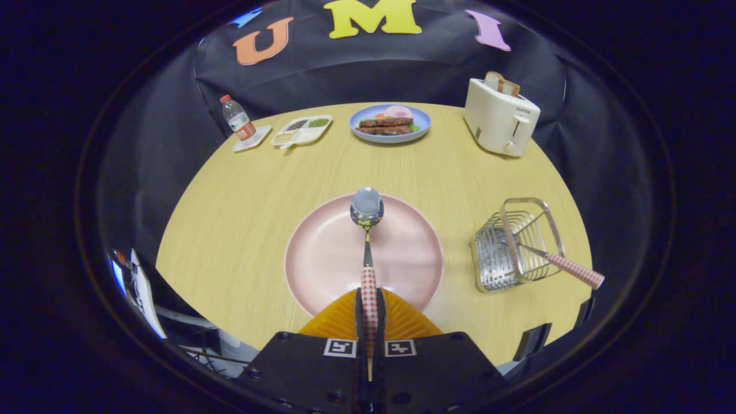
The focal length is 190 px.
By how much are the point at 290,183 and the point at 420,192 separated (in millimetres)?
243

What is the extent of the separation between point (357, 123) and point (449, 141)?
0.23 metres

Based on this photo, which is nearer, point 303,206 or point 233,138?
point 303,206

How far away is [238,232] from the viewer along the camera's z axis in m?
0.27

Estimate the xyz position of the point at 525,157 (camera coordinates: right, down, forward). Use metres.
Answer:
(0.403, -0.162, 0.344)

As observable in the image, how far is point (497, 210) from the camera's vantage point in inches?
10.33

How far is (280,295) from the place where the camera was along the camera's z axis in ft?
0.68

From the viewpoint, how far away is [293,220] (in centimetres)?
28.1

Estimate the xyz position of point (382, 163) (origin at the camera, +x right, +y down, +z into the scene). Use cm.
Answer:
(1.7, -10.7, 34.9)

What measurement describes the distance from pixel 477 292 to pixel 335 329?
19.6 centimetres

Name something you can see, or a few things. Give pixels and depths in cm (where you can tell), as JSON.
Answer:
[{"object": "pink plate", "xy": [322, 253], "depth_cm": 23.6}, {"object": "spoon", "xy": [367, 208], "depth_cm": 18.2}, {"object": "water bottle", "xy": [237, 118]}, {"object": "white divided dish", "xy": [302, 131], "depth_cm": 42.6}, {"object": "fork", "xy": [566, 265]}, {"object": "wire cutlery holder", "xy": [512, 244]}]

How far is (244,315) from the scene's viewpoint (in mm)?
183

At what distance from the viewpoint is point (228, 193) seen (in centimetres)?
33.9

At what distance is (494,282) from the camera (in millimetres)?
180

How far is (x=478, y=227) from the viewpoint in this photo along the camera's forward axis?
0.25 metres

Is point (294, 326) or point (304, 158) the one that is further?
point (304, 158)

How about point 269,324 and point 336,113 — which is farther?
point 336,113

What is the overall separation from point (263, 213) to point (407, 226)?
25.3 centimetres
